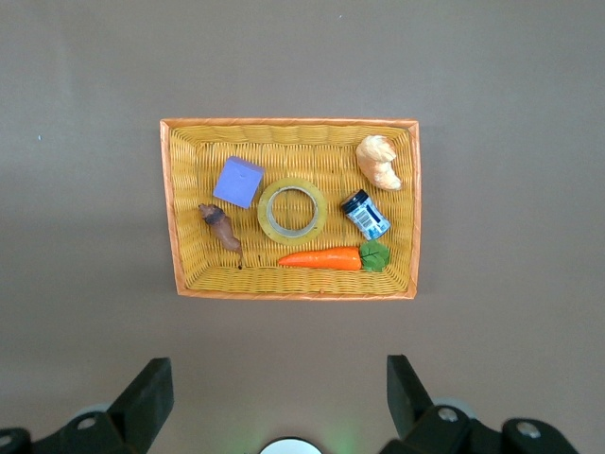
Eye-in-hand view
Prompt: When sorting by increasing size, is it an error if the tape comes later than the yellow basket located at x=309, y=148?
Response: yes

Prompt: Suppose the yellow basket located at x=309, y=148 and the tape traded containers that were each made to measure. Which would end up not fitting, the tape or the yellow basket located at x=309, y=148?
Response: the yellow basket

